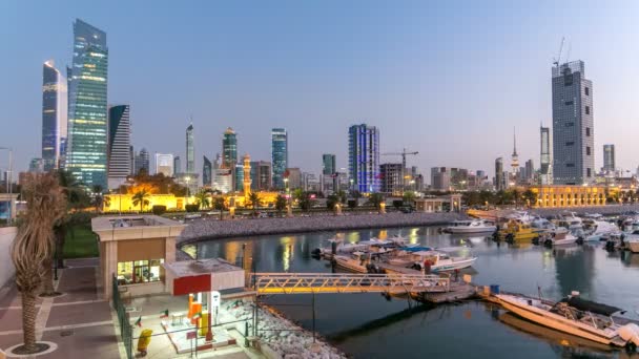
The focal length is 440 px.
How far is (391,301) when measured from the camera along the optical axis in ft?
100

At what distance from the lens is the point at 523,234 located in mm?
66562

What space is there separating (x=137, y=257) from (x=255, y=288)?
6.44 meters

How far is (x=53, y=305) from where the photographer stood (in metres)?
21.1

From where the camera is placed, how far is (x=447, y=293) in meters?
30.0

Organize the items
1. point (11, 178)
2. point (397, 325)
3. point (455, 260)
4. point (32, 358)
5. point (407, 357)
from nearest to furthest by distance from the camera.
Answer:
point (32, 358), point (407, 357), point (397, 325), point (11, 178), point (455, 260)

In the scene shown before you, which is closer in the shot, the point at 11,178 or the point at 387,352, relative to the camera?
the point at 387,352

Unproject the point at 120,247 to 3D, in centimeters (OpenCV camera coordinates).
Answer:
(-1024, 348, 2275)

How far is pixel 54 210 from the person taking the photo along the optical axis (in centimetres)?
1611

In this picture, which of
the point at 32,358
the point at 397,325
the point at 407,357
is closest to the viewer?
the point at 32,358

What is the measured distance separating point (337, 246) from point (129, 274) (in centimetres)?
3288

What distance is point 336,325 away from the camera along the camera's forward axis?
84.0 ft

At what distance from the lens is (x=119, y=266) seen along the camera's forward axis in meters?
22.7

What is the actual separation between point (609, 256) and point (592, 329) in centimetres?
3528

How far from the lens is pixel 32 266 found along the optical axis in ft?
48.2

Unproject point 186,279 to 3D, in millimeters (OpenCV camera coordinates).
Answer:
(-4730, 3571, 15750)

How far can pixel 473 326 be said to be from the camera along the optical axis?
25266mm

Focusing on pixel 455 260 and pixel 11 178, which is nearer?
pixel 11 178

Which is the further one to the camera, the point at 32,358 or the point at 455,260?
the point at 455,260

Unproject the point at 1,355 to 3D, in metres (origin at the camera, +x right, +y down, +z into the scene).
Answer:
(-10.51, 5.82, 14.63)

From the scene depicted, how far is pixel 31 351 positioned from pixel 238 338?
686 cm

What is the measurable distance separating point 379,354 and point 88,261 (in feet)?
81.5

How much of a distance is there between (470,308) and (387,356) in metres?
9.63
